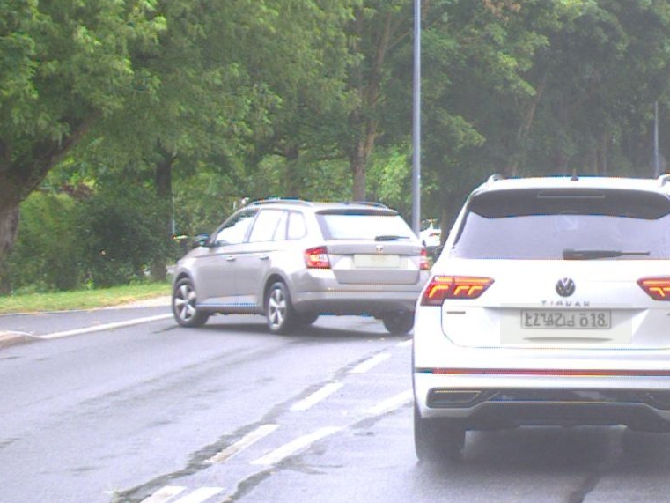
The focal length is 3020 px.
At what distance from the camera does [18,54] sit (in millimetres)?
44661

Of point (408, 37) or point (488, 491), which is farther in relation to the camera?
point (408, 37)

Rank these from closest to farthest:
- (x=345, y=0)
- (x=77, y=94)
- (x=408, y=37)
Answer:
(x=77, y=94), (x=345, y=0), (x=408, y=37)

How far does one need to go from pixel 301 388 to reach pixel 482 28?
41999 millimetres

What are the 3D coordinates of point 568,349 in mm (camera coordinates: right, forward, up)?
(1238, 15967, -514)

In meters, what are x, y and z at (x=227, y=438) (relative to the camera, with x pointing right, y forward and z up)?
(-0.66, 18.51, -1.13)

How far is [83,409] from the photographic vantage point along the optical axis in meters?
20.7

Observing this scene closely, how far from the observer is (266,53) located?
184 feet

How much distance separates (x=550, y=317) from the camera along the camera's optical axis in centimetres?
1605

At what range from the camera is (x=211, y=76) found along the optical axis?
52231 millimetres

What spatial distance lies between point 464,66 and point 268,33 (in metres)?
15.1

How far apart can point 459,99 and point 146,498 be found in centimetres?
5221

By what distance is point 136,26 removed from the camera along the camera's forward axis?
162ft

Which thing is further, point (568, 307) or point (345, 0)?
point (345, 0)

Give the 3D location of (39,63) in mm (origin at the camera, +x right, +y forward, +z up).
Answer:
(-4371, 44852, 2751)

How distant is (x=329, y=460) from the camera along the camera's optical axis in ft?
54.7

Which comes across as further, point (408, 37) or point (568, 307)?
point (408, 37)

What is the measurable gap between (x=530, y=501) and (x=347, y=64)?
44519 mm

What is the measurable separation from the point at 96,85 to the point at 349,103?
1463 centimetres

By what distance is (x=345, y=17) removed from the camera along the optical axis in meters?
60.2

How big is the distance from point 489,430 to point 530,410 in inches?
19.2

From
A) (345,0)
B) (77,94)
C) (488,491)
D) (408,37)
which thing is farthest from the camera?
(408,37)

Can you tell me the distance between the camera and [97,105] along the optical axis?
54783 mm
